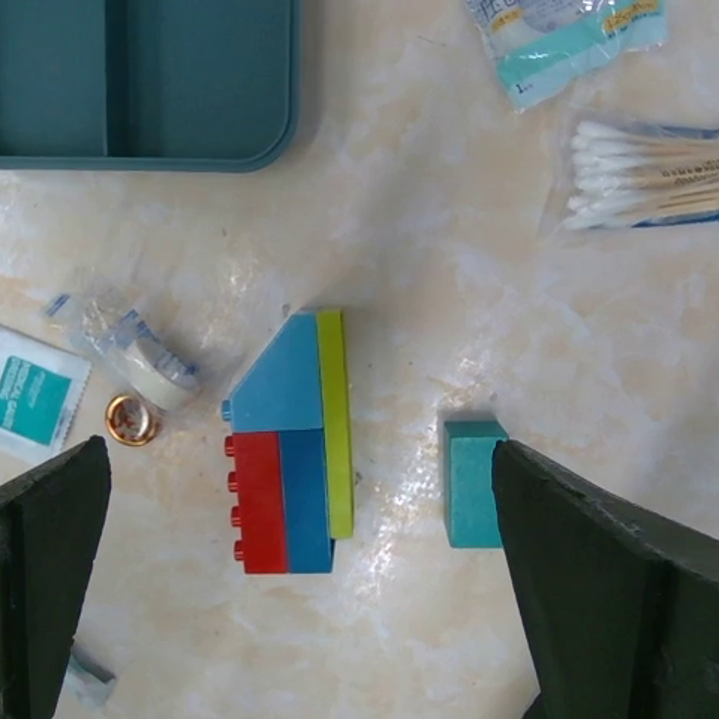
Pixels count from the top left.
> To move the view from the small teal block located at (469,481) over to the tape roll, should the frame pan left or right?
left
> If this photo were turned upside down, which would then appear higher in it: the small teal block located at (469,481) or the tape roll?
the small teal block
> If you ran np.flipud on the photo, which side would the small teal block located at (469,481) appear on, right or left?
right
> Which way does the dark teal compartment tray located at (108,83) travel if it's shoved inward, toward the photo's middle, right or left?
right
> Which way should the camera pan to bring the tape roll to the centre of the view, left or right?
left
